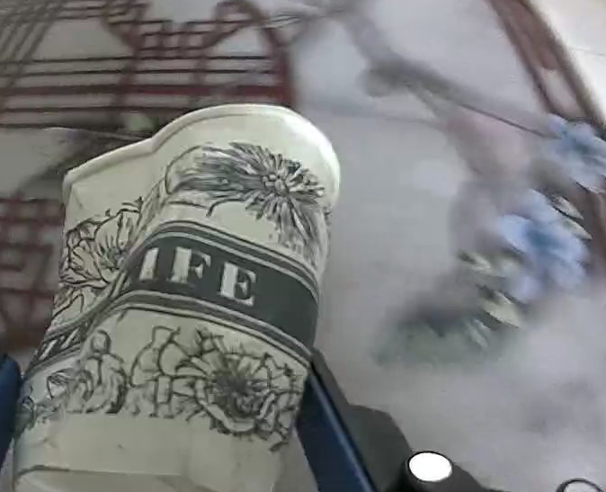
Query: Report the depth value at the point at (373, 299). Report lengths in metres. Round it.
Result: Close to 0.26 metres.
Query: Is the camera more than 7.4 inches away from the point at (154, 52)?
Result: Yes.
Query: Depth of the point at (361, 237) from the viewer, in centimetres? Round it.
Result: Maybe 28 centimetres.
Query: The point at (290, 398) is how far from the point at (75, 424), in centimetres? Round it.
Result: It's about 4 centimetres.
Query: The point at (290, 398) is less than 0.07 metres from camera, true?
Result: No.
